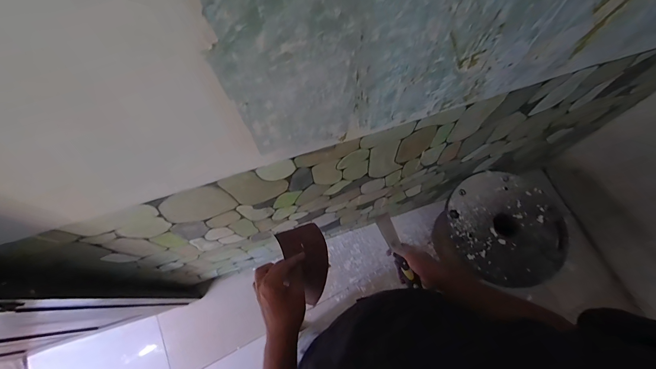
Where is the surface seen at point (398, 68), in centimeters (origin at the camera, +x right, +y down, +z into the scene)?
(11.9, -19.7, 47.7)

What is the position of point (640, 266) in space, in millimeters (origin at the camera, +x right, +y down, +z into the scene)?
(1529, 401, 1374)

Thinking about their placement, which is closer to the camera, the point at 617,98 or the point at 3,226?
the point at 3,226

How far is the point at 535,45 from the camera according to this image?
1.829ft

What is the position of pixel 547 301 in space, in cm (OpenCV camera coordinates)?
(108.3, 57.6, 138.4)

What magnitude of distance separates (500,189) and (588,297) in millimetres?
858

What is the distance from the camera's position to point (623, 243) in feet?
4.525

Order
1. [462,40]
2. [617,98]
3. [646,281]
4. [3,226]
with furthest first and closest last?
[646,281]
[617,98]
[3,226]
[462,40]

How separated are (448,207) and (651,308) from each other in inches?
48.26

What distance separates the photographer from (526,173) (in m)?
1.512

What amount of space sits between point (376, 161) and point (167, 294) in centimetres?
107.5

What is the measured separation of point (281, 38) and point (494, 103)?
625mm

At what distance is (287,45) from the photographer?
36.8cm

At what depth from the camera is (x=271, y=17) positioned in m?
0.324

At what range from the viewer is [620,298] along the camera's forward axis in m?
1.466

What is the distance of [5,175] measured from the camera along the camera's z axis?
45.1 centimetres

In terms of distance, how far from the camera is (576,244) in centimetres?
152.7

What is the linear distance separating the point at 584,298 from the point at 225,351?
1997mm

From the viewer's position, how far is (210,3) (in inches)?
11.49

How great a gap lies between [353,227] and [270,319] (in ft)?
3.671

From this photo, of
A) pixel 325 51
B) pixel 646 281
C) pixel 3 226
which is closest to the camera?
pixel 325 51

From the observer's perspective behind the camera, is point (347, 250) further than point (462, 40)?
Yes
